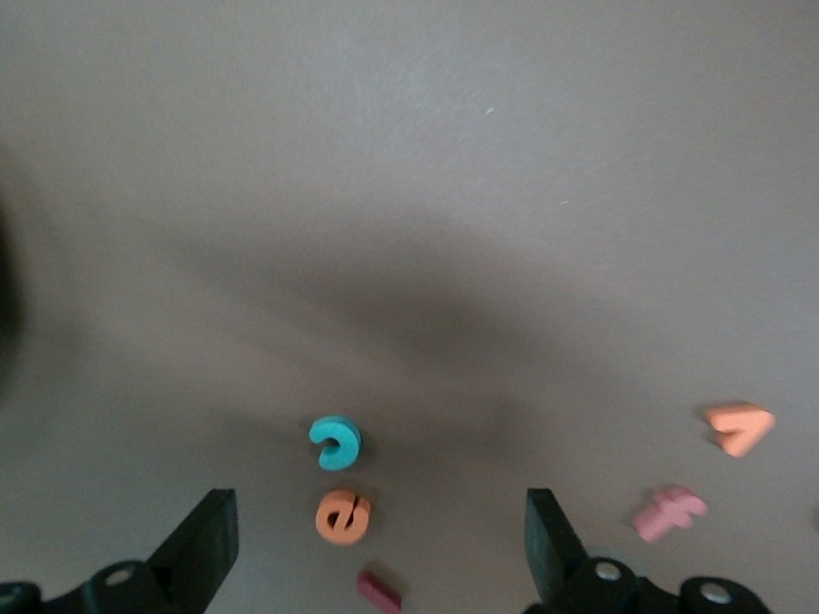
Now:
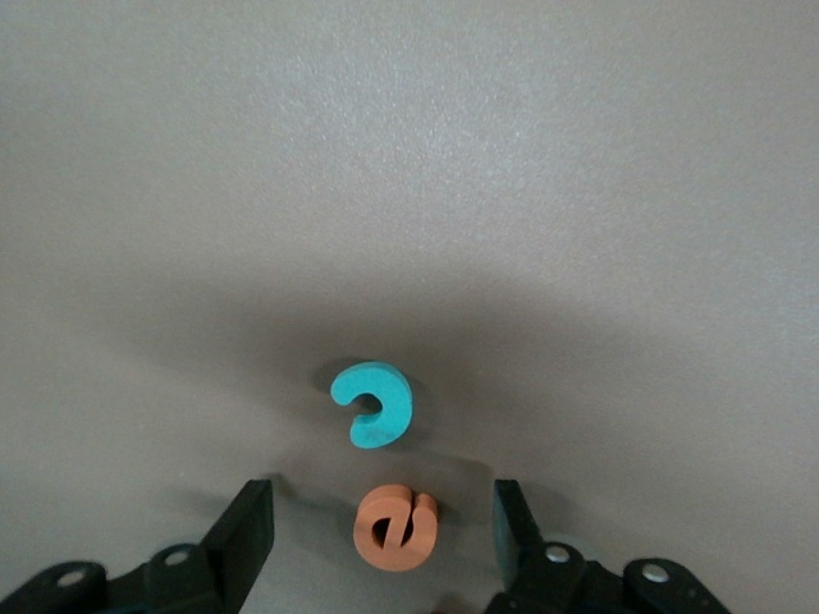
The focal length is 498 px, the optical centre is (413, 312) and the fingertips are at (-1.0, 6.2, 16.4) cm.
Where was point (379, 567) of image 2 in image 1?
[330, 541]
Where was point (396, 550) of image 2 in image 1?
[341, 532]
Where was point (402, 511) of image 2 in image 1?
[347, 508]
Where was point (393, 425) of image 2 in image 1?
[346, 458]
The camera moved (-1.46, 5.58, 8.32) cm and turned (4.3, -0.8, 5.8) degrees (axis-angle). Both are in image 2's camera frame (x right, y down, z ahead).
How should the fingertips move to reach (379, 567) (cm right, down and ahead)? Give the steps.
In image 1: (330, 541)
Lens distortion: small
Without the rotation = (330, 541) rotated by (-4.3, 0.8, -5.8) degrees = (360, 595)
Shift in y = 595 - 567 = 28 px
Pixels from centre = 595 - 312 = 283 px
Depth = (focal length * move down - pixels from centre * move ahead) / shift = (498 * 5.58 - 283 * 8.32) / 28 = (2778.84 - 2354.56) / 28 = 424.28 / 28 = 15.2 cm
Right of the camera = (x - centre x) * depth / focal length = (379 - 413) * 15.2 / 498 = -1.0 cm
Down from the camera = (y - centre y) * depth / focal length = (567 - 312) * 15.2 / 498 = 7.8 cm
Offset = (right, down, depth) - fingertips = (-1.0, 7.8, 15.2) - (-1.0, 6.2, 16.4) = (0.0, 1.6, -1.2) cm
Between the fingers? maybe
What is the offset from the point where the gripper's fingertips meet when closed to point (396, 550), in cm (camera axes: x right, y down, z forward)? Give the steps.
In image 1: (341, 532)
Lens distortion: small
Without the rotation = (341, 532) rotated by (-4.3, 0.8, -5.8) degrees = (371, 584)
Shift in y = 584 - 550 = 34 px
Pixels from centre = 584 - 312 = 272 px
Depth = (focal length * move down - pixels from centre * move ahead) / shift = (498 * 5.58 - 272 * 8.32) / 34 = (2778.84 - 2263.04) / 34 = 515.8 / 34 = 15.2 cm
Right of the camera = (x - centre x) * depth / focal length = (396 - 413) * 15.2 / 498 = -0.5 cm
Down from the camera = (y - centre y) * depth / focal length = (550 - 312) * 15.2 / 498 = 7.3 cm
Offset = (right, down, depth) - fingertips = (-0.5, 7.3, 15.2) - (-1.0, 6.2, 16.4) = (0.5, 1.1, -1.2) cm
Between the fingers? maybe
